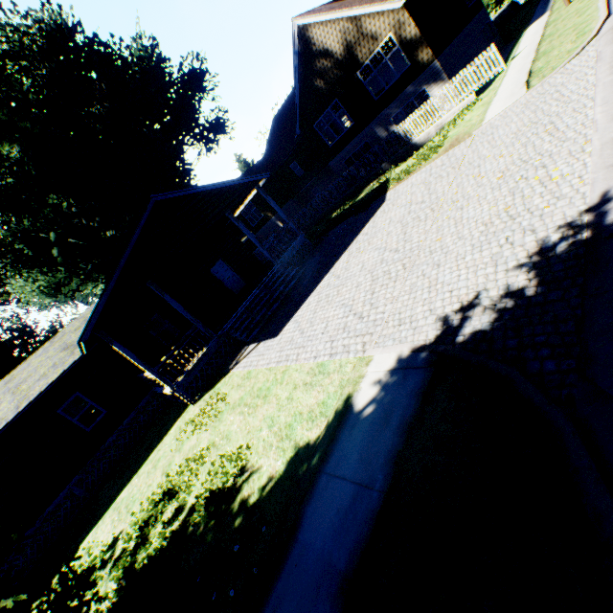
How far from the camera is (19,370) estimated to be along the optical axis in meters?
16.2

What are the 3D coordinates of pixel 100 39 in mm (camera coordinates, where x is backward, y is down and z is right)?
(-25172, -21907, -16952)

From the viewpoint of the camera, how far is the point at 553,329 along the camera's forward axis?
3430mm

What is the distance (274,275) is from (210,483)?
10278 mm

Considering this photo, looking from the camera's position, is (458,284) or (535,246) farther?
(458,284)

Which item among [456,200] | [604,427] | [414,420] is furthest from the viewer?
[456,200]

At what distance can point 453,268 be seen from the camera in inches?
223

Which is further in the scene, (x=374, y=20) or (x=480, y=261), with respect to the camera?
(x=374, y=20)

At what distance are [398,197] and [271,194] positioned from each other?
24.8 meters

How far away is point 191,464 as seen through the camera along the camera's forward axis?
8148 millimetres

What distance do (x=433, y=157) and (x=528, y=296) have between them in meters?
10.9

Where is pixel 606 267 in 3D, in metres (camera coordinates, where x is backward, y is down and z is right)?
(-3.50, -0.44, 3.43)

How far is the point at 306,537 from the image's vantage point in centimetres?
373

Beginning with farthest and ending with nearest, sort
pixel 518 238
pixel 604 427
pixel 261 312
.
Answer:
pixel 261 312
pixel 518 238
pixel 604 427

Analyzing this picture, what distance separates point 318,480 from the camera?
4.25 metres

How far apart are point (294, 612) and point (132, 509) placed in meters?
7.98

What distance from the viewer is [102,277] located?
26.6 meters

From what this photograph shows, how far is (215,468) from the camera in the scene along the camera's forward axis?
6.93 m

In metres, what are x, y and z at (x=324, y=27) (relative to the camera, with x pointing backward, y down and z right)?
(-19.19, -17.48, 1.11)

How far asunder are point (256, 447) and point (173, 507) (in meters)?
2.77

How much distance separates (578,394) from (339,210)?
1906cm

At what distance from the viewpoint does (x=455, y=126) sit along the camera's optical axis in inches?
544

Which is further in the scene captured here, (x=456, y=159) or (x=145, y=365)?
(x=145, y=365)
